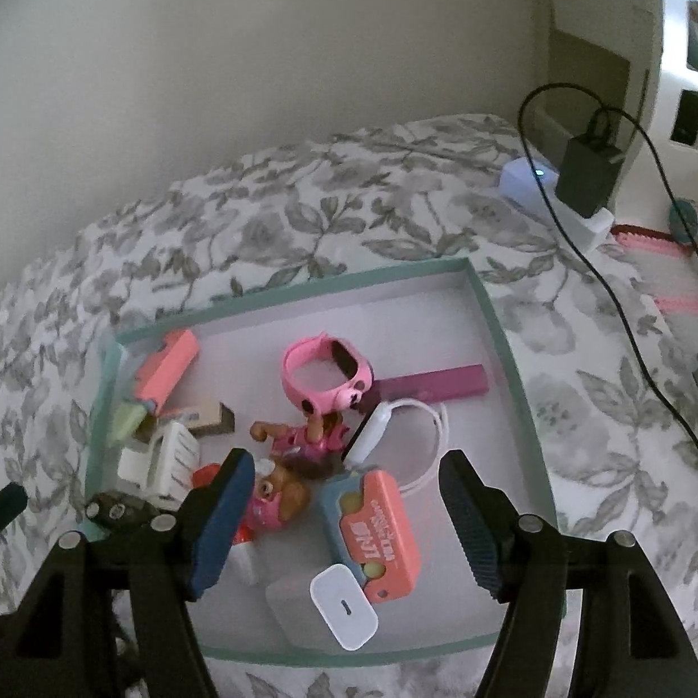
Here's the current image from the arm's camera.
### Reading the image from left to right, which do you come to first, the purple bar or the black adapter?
The purple bar.

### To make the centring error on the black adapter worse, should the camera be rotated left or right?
Left.

